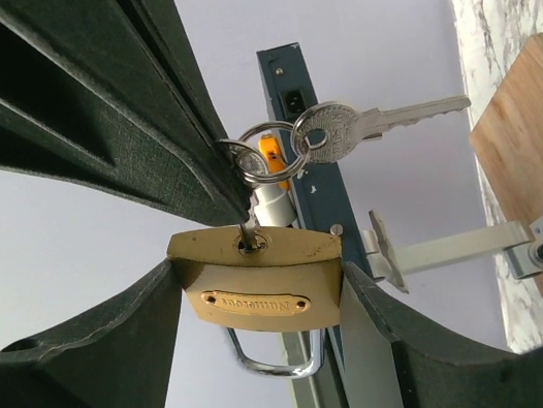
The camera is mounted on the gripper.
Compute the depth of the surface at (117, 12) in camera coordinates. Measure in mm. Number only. 75
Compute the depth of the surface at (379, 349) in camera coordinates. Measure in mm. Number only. 79
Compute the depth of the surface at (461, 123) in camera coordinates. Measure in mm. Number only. 663
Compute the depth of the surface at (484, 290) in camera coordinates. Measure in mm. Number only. 707
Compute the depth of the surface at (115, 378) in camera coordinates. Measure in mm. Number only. 79
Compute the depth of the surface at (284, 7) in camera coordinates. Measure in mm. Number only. 637
